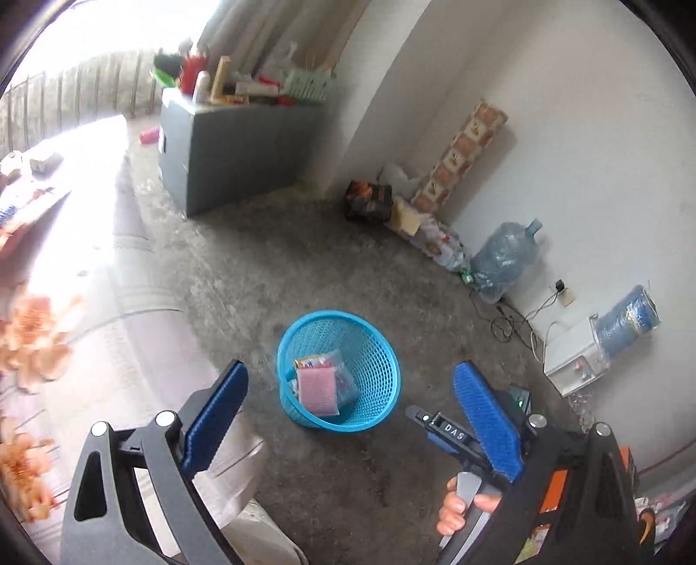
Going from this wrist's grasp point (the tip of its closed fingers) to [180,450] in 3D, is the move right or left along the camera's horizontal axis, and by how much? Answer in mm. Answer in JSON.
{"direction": "left", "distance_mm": 50}

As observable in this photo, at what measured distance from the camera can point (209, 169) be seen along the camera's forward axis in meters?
0.722

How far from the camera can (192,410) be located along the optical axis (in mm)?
73

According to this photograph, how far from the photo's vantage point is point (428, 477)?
60.7cm

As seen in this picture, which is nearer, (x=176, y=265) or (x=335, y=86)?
(x=176, y=265)

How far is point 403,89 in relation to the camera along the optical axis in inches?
35.06

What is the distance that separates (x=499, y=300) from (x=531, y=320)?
30.8cm

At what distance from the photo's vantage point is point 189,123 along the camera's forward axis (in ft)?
1.794

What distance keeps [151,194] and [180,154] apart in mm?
281

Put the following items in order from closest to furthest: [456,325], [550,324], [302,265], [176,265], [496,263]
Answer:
[176,265] → [302,265] → [456,325] → [496,263] → [550,324]

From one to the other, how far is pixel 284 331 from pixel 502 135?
4.554 feet

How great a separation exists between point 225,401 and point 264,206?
1.026 metres

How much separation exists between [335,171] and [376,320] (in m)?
0.691

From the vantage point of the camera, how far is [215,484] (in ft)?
0.370

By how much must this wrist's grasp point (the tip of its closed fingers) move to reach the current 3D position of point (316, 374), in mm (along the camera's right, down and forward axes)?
(-65, 135, 404)

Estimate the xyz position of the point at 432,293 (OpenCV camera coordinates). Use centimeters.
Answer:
(35.4, 0.1, 109.7)

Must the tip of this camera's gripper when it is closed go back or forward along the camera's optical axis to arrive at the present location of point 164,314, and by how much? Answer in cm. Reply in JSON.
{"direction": "forward", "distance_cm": 4.4}

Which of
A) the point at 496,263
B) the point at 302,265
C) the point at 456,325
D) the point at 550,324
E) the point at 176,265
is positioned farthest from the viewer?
the point at 550,324

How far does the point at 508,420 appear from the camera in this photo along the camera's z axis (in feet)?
0.221

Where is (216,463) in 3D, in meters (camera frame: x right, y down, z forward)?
(-0.080, 0.104, 0.124)

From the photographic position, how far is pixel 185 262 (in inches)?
27.76

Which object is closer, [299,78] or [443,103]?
[299,78]

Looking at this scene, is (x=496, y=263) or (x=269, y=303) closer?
(x=269, y=303)

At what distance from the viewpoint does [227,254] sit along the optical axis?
2.589 ft

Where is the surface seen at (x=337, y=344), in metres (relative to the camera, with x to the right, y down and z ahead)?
(-0.025, 0.123, 0.623)

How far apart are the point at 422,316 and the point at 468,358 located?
0.851 ft

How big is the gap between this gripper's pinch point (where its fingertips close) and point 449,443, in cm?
16.5
